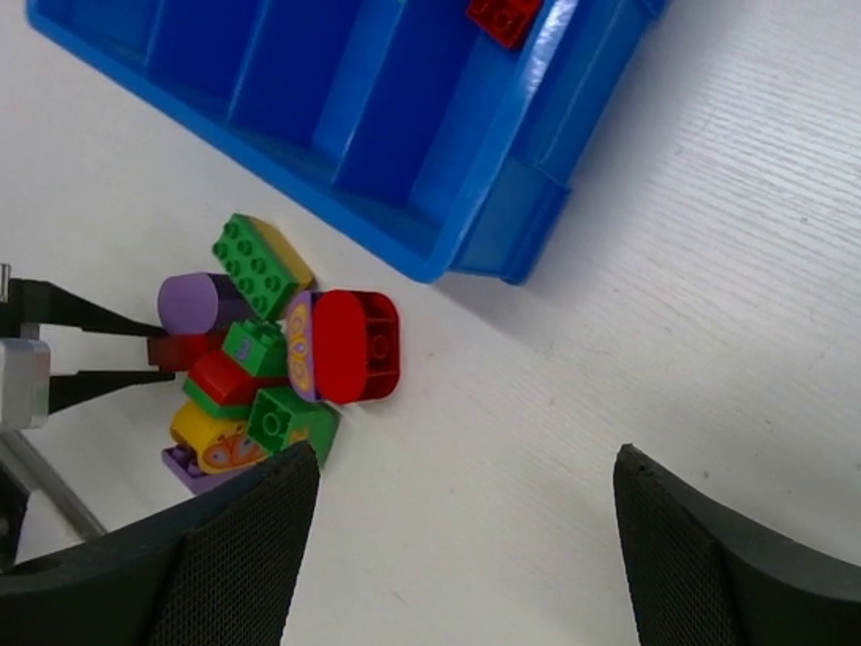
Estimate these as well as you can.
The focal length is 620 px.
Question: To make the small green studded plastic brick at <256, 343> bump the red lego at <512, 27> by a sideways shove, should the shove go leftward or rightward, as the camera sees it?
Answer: rightward

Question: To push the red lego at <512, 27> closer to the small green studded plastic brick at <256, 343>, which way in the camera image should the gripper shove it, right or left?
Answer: left

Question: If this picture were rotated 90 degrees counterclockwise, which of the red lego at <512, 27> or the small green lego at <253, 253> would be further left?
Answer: the red lego

